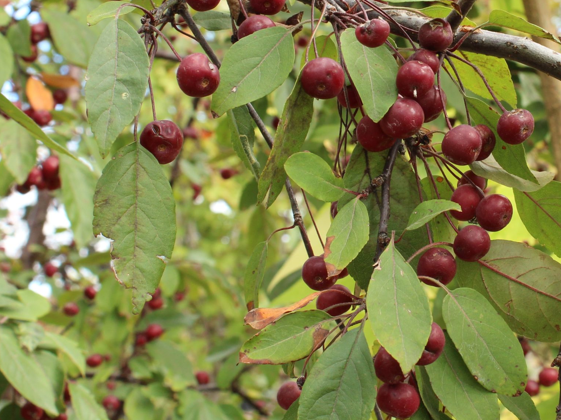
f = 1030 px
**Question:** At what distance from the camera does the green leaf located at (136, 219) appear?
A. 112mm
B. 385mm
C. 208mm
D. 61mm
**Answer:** B

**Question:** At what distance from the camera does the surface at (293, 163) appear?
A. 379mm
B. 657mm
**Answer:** A

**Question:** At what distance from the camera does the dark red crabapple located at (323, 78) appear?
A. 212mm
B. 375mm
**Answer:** B

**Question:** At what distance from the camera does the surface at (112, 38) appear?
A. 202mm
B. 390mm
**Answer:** B

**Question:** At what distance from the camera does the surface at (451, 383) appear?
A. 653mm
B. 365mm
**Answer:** B

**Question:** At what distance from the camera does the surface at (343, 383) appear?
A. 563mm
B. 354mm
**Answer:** B

